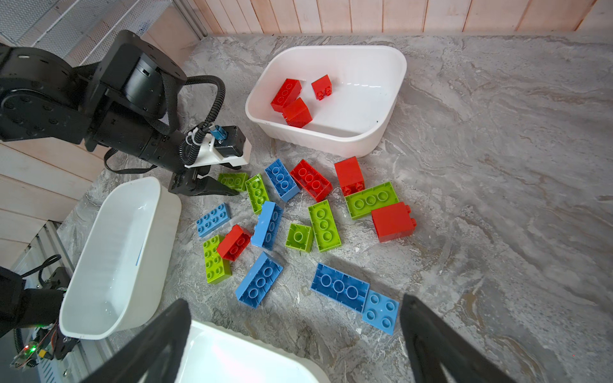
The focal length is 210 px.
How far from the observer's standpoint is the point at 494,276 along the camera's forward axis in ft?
0.735

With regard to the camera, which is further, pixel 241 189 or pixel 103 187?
pixel 103 187

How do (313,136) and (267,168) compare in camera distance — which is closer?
(313,136)

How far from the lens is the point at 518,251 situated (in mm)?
225

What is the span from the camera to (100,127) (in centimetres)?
24.1

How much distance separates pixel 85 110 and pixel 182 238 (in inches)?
9.72

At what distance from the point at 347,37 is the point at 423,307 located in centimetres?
51.5

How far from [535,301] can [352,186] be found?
204 millimetres

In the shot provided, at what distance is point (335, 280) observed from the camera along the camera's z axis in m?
0.267

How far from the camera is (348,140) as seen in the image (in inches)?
10.97

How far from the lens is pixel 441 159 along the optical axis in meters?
0.288

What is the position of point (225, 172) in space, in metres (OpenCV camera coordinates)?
(-0.132, -0.028, 0.427)

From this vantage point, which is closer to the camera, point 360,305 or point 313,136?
point 360,305

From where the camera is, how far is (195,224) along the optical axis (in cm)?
40.6

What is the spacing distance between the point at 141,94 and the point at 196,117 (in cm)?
32.4

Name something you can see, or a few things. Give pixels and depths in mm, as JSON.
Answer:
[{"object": "marbled tabletop", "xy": [497, 198], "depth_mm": 249}, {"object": "overturned lime green brick", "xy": [233, 181], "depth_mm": 393}]

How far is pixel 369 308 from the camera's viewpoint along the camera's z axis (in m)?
0.236

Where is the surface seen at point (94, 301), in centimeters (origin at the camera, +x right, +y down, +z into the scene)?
(-35.5, 19.2, 38.4)
